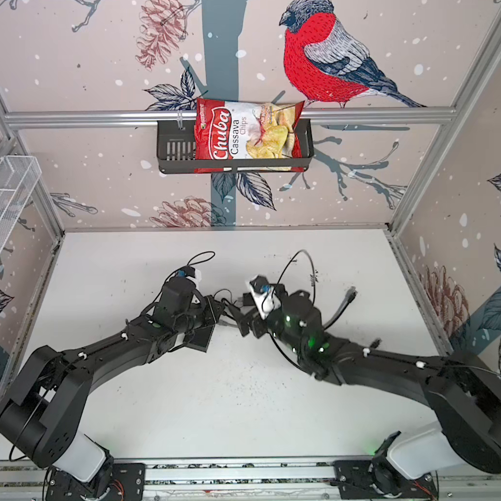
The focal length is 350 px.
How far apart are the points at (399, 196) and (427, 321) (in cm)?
43.2
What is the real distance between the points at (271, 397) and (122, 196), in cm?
77.7
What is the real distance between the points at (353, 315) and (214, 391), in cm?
46.1
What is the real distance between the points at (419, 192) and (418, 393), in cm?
86.4
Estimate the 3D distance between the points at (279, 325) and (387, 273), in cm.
57.9
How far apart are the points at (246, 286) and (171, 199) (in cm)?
56.4
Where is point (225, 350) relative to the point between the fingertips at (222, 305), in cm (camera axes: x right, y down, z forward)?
1.2, 12.8, 5.4
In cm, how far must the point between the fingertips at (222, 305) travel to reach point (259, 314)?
15.2
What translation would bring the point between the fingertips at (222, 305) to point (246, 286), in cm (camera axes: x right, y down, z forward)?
4.7, -5.9, -13.5
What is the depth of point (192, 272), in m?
0.836
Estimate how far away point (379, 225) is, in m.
1.303
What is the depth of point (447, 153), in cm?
103.0
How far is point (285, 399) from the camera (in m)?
0.868
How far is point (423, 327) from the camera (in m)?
1.001
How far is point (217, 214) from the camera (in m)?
1.261
